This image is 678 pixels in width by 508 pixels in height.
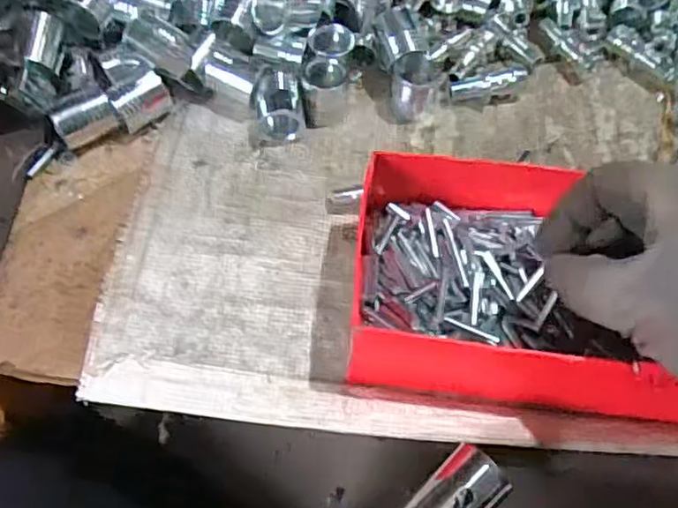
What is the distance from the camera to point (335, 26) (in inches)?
15.79

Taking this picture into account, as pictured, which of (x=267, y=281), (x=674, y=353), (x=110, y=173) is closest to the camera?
(x=674, y=353)

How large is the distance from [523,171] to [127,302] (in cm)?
21.2

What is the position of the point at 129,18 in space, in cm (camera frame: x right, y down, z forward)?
(-12.9, -14.5, 38.8)

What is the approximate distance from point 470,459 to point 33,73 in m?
0.326

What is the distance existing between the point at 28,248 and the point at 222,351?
127 mm

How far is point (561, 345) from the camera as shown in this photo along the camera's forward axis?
0.302m

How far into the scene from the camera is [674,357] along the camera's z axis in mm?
234

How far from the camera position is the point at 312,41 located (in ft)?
1.312

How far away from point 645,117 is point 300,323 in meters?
0.273

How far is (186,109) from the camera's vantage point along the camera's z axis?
0.404m

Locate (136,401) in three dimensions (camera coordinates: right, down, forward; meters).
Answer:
(-0.095, 0.069, 0.295)

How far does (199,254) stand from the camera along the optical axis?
347 mm

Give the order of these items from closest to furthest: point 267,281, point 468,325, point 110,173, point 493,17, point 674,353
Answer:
point 674,353 < point 468,325 < point 267,281 < point 110,173 < point 493,17

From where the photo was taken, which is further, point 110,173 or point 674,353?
point 110,173

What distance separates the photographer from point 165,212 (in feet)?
1.187

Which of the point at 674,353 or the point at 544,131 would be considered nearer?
the point at 674,353

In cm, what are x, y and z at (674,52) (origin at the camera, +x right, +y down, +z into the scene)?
(23.2, -13.9, 43.6)

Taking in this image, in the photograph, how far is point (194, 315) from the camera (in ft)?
1.083

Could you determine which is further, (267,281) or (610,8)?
(610,8)

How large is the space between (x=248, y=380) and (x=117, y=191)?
5.67 inches

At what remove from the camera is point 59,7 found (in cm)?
39.2
